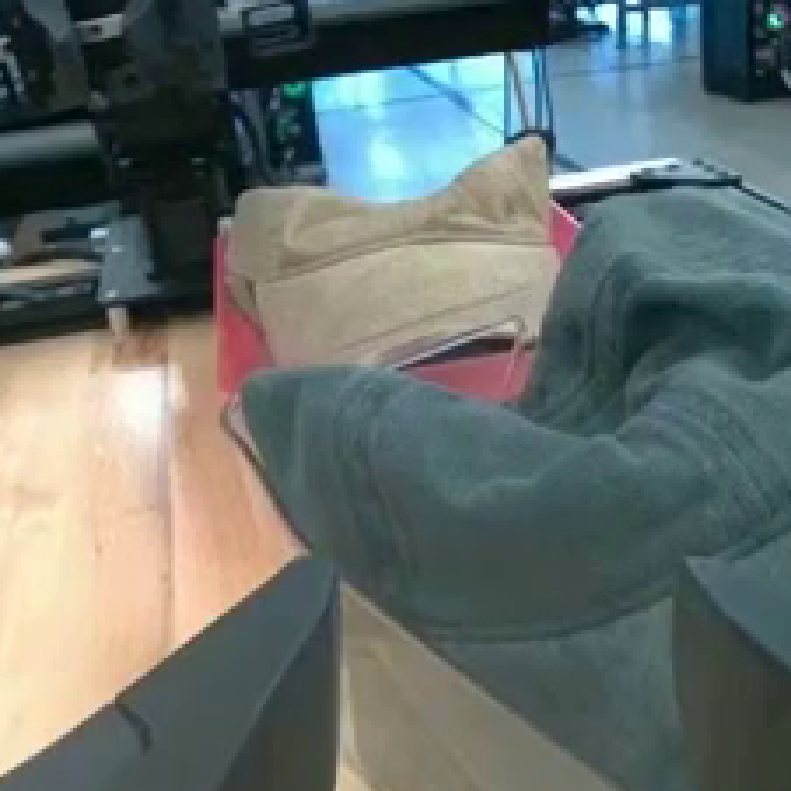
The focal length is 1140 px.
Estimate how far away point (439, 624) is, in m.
0.257
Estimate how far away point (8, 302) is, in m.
0.726
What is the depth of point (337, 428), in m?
0.277
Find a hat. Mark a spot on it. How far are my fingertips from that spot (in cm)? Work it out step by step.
Where the fingertips would meet: at (523, 608), depth: about 10.9 cm
Hat: at (362, 278), depth: about 49.6 cm
Ahead = object depth - fingertip depth = 49.6 - 10.9 = 38.7 cm
Right of the fingertips: about -3.3 cm
Down from the fingertips: about -7.8 cm
Distance = sqrt(ahead^2 + right^2 + down^2) = sqrt(38.7^2 + (-3.3)^2 + (-7.8)^2) = 39.6 cm
